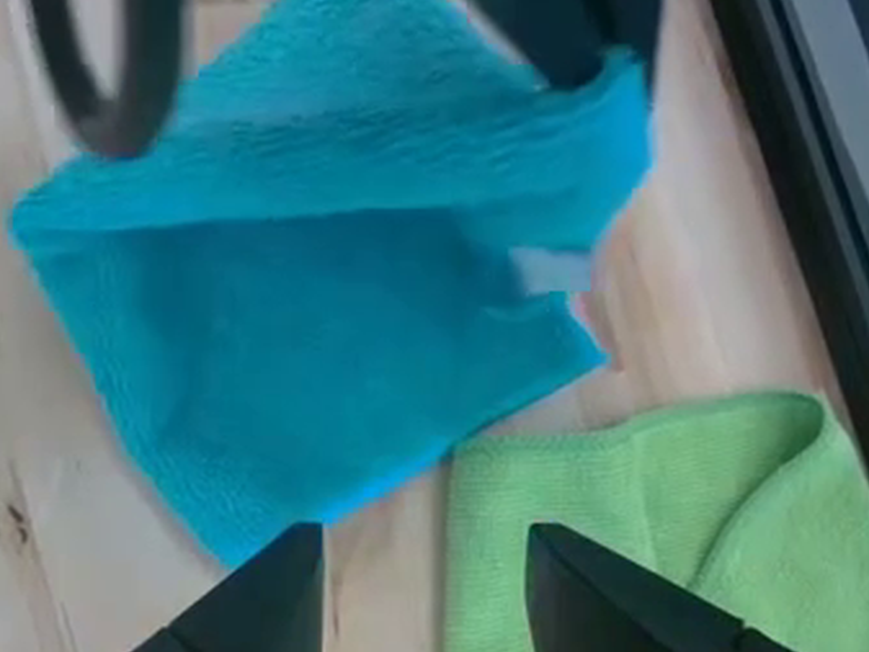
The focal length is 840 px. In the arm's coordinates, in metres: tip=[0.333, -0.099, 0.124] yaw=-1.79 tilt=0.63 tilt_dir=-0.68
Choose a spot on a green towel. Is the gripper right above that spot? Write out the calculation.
Green towel: at (718, 485)
Going straight down, the gripper lands at: (234, 564)
Error right in the image ≈ 0.168 m
Error up in the image ≈ 0.027 m
Image right, in the arm's axes = (cos(yaw), sin(yaw)) = (cos(-1.79), sin(-1.79)) = (-0.217, -0.976)
Image up, in the arm's axes = (-sin(yaw), cos(yaw)) = (0.976, -0.217)
Move = error right × image right + error up × image up = 0.168 × (-0.217, -0.976) + 0.027 × (0.976, -0.217) = (-0.010, -0.170) m
New position = tip + move = (0.333, -0.099) + (-0.010, -0.170) = (0.323, -0.269) m
Length of the move = √((-0.010)² + (-0.170)²) = 0.170 m
Lined up (within 0.02 m)? 0.170 ≥ 0.02, so no
